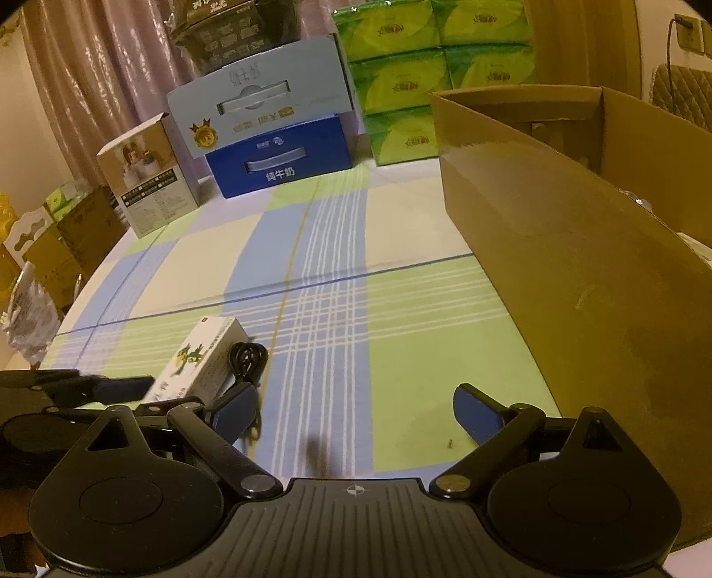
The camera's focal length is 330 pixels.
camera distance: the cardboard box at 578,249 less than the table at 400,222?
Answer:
Yes.
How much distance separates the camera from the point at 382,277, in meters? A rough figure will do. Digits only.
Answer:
0.28
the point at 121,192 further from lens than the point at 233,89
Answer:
Yes.
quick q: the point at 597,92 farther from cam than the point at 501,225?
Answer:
Yes.
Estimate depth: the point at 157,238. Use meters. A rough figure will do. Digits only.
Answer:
0.48
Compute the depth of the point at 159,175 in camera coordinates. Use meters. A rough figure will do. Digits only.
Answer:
0.46
